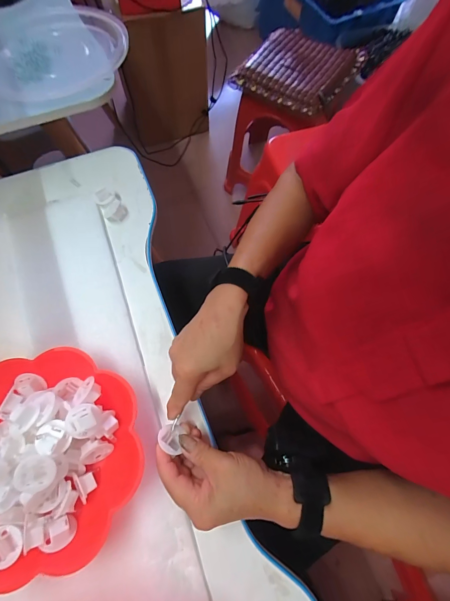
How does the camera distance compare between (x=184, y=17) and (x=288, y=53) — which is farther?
(x=184, y=17)

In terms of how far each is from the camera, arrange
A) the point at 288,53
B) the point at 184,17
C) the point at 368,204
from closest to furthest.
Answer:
the point at 368,204 → the point at 288,53 → the point at 184,17

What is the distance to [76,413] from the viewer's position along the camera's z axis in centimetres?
29.0

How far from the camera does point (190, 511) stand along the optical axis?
26.6 centimetres

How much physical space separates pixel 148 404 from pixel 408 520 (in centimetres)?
27.7

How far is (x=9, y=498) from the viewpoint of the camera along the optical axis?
0.870 feet

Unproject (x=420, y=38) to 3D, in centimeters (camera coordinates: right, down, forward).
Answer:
(12.8, -17.1, 19.2)

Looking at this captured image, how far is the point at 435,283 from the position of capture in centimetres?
17.8

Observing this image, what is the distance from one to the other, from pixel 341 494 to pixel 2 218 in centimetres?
54.9

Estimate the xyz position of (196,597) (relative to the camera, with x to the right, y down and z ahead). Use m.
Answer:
(-0.028, 0.290, 0.287)

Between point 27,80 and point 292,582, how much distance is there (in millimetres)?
720

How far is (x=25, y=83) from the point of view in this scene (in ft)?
1.414

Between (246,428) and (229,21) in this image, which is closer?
(246,428)

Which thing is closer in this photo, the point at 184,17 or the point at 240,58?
the point at 184,17

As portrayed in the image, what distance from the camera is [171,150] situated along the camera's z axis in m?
1.314

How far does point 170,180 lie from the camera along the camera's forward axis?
1.218 meters

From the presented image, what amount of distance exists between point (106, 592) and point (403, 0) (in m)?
2.141

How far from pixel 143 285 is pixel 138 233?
0.087m

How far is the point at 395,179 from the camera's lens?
0.199 meters

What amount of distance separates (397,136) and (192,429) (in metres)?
0.322

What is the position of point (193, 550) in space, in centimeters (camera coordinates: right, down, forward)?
(-3.2, 25.7, 30.2)

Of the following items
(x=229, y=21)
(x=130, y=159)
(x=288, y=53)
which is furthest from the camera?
(x=229, y=21)

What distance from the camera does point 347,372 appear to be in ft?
0.744
